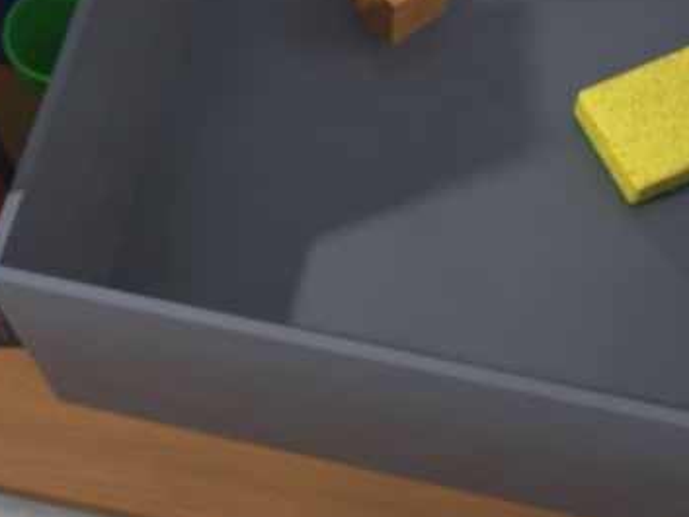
Question: The sponge at (x=684, y=118) further away than the spot at (x=55, y=359)?
Options: No | Yes
Answer: Yes

Question: Checking: how far is the spot at (x=516, y=279) from my camera right now?
Options: 1.225 m | 2.059 m | 0.729 m | 0.433 m
Answer: 0.729 m

Question: From the camera, how far is the spot at (x=672, y=385)?
Options: 1.244 m | 2.196 m | 0.399 m | 0.704 m
Answer: 0.704 m

Question: depth of the spot at (x=506, y=348)
Options: 0.713 m | 0.426 m
Answer: 0.713 m

Question: What's the 3D distance the sponge at (x=684, y=118) to the spot at (x=506, y=348)?
Options: 0.162 m | 0.089 m
Answer: 0.162 m

Question: How far is the spot at (x=637, y=332) from me, looking through this camera?
Options: 0.716 m | 0.493 m
Answer: 0.716 m

Question: Answer this for the image: the spot at (x=422, y=229) closer to the camera than the spot at (x=176, y=371)?
Options: No | Yes
Answer: No

